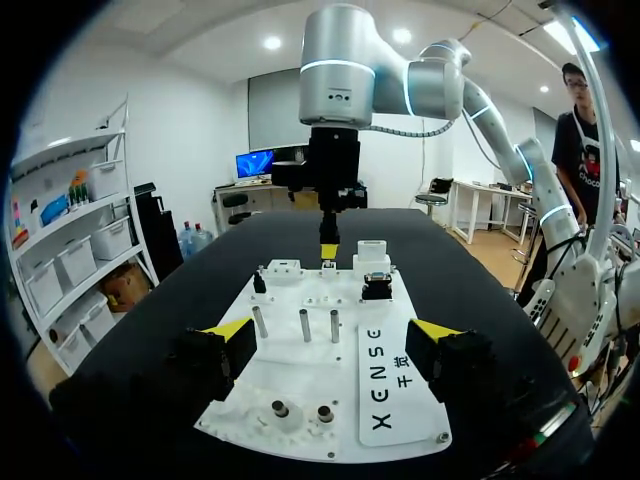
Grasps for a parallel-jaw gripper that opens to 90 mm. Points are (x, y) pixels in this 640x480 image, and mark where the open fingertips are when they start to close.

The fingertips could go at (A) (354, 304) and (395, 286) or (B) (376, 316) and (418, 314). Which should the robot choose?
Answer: A

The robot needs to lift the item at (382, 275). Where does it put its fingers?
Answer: [[357, 295], [395, 293]]

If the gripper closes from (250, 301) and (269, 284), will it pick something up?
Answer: Yes

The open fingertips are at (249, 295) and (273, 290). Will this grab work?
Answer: Yes

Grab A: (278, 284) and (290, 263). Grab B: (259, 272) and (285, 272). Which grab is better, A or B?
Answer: A

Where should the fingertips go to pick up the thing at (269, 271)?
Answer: [[260, 272], [308, 273]]

